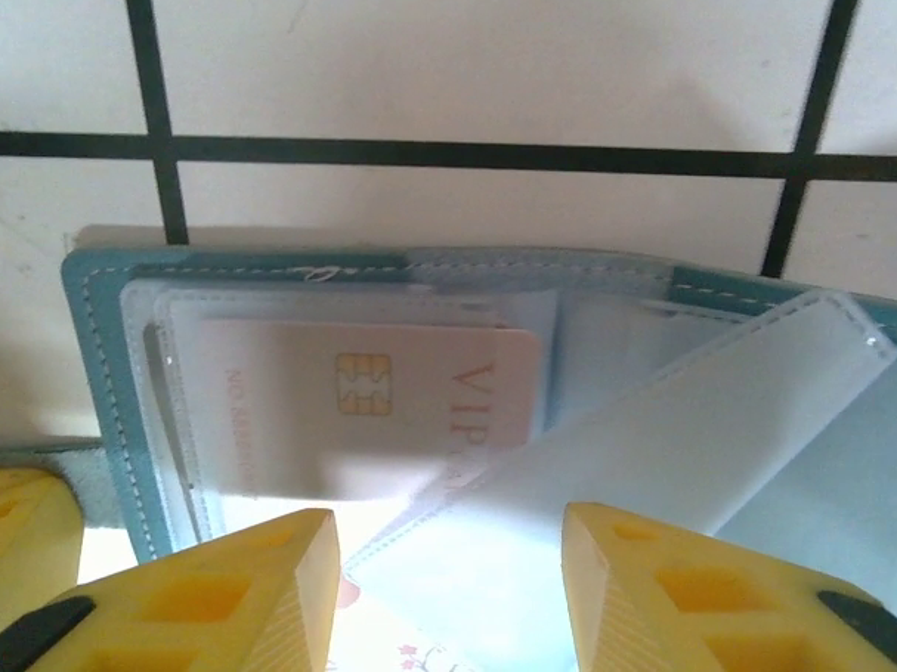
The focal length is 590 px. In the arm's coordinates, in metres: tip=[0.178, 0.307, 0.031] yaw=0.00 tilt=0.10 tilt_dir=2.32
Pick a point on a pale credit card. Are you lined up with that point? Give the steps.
Pale credit card: pixel (364, 399)
Where the gripper would land: (452, 498)
Error right in the picture ≈ -0.014 m
Error up in the picture ≈ 0.020 m
Picture right, in the arm's axes = (cos(yaw), sin(yaw)) = (cos(0.00), sin(0.00)) = (1.000, 0.000)
Picture up, in the arm's axes = (-sin(yaw), cos(yaw)) = (0.000, 1.000)
Move = error right * picture right + error up * picture up = -0.014 * (1.000, 0.000) + 0.020 * (0.000, 1.000) = (-0.014, 0.020) m
Target = tip + move = (0.178, 0.307) + (-0.014, 0.020) = (0.164, 0.327) m
Distance to move = sqrt((-0.014)^2 + 0.020^2) = 0.024 m
Lined up (within 0.02 m)? 0.024 >= 0.02, so no
